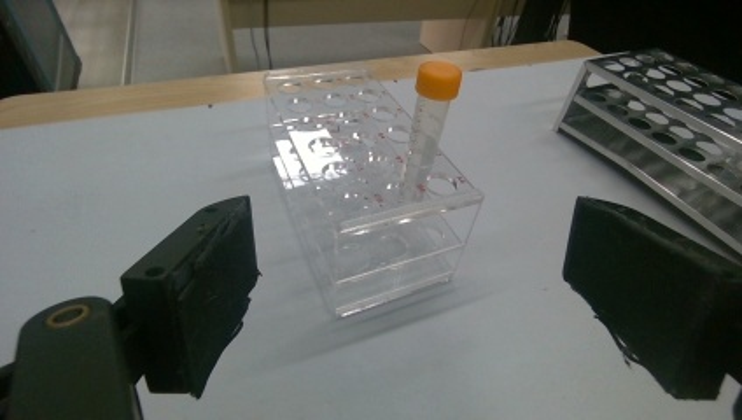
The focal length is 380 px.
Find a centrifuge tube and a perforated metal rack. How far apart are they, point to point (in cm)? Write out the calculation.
Centrifuge tube: at (440, 74), depth ≈ 17.4 cm
Perforated metal rack: at (683, 153), depth ≈ 29.4 cm
Offset in the image plane ≈ 21.3 cm
Depth offset = 29.4 - 17.4 = 12.0 cm
Distance = √(offset in the image plane² + depth offset²) = √(21.3² + 12.0²) = 24.4 cm
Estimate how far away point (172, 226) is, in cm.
25.3
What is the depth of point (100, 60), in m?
1.86
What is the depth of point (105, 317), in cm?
5.9
